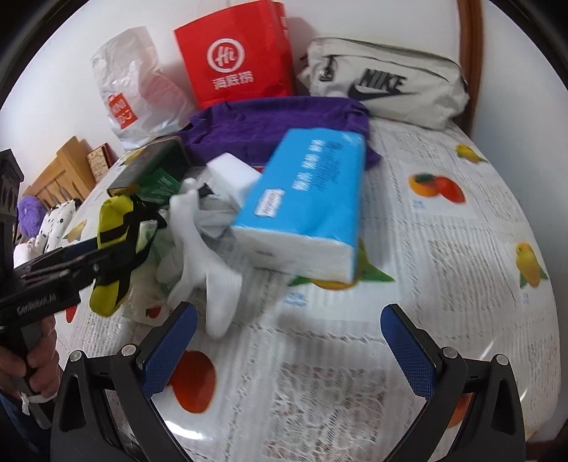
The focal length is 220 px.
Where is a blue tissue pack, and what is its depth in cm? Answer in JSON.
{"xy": [296, 223], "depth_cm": 14.4}
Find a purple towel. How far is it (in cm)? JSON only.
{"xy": [249, 129], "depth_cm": 37.0}
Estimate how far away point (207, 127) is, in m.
0.393
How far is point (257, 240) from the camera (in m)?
0.156
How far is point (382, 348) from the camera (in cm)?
13.5
